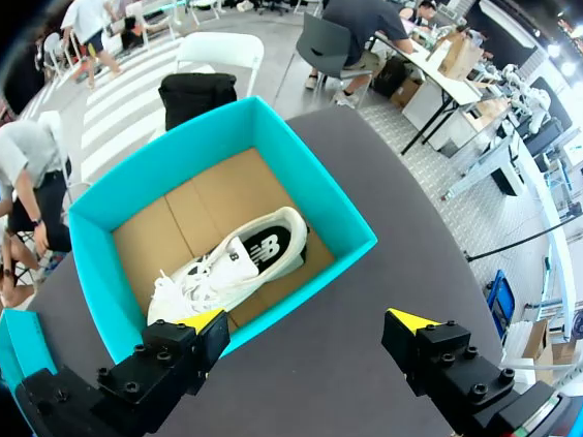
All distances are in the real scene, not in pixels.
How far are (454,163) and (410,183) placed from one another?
1.882 meters

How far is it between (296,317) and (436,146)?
6.945 ft

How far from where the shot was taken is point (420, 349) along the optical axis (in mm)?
62

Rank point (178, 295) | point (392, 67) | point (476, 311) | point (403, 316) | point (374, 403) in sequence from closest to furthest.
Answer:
point (403, 316) < point (178, 295) < point (374, 403) < point (476, 311) < point (392, 67)

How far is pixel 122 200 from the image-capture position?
0.296 metres

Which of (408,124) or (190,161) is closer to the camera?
(190,161)

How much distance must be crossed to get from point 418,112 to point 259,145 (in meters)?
1.979

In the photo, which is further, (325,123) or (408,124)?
(408,124)

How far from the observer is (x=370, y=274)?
385 millimetres

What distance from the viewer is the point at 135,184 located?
296mm

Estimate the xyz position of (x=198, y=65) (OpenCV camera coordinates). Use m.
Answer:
(-0.971, -1.578, 1.680)

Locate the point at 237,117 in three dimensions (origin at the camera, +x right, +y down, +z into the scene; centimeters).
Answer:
(-9.4, -17.3, 33.5)

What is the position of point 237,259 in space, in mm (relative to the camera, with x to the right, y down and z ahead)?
(-65, 49, 251)

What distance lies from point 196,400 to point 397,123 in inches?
88.59

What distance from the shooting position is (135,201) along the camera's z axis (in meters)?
0.326

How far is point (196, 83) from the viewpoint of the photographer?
26.86 inches

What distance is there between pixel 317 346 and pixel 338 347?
38 millimetres

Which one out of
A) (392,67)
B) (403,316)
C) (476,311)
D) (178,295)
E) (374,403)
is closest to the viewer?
(403,316)

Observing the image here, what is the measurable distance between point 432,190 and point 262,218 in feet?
5.651

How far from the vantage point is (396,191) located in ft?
1.529

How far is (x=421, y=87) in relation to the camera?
4.802 ft

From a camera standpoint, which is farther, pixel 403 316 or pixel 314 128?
pixel 314 128

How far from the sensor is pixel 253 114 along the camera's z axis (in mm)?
351
